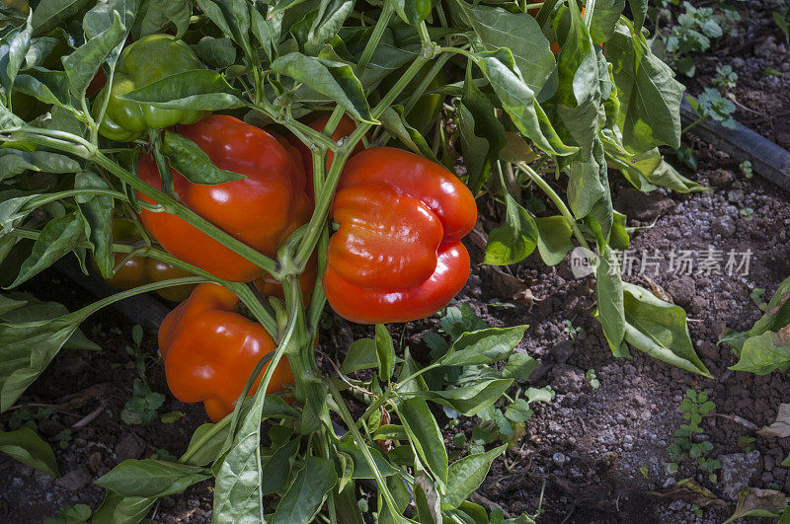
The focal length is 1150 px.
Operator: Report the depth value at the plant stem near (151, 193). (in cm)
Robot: 58.9 cm
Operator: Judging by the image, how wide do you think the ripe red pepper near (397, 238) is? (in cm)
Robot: 7.5 cm
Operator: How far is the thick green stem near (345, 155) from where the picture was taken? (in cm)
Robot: 60.0 cm
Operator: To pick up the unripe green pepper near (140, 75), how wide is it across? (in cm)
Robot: 6.1 cm
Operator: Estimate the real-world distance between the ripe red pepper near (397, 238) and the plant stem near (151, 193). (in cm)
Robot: 13.5 cm
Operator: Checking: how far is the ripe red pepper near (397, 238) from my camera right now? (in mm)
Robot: 632 mm
